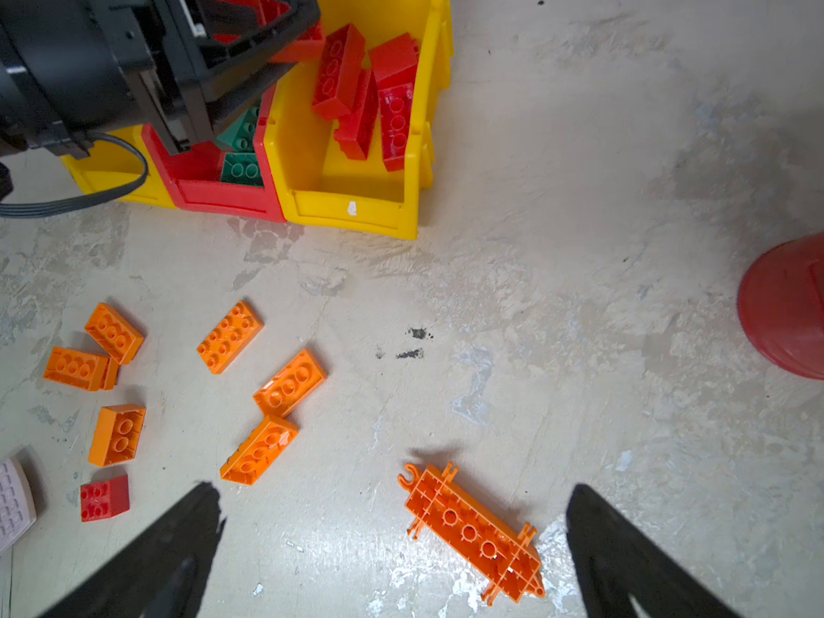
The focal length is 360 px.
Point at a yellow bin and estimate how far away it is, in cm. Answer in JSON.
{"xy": [344, 182], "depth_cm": 33.5}
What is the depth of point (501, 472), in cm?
27.7
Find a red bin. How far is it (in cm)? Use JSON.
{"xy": [811, 330], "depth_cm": 20.2}
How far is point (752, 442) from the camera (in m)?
0.244
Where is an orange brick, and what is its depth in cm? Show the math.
Location: (270, 437)
Edge pixels: (231, 481), (285, 421)
Size in pixels = √((285 − 231)² + (481 − 421)²) = 81 px
Physical size ≈ 7.0 cm
Distance = focal length × physical size / size in pixels = 360 × 7.0 / 81 = 31.1 cm
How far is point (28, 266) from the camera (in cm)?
42.5
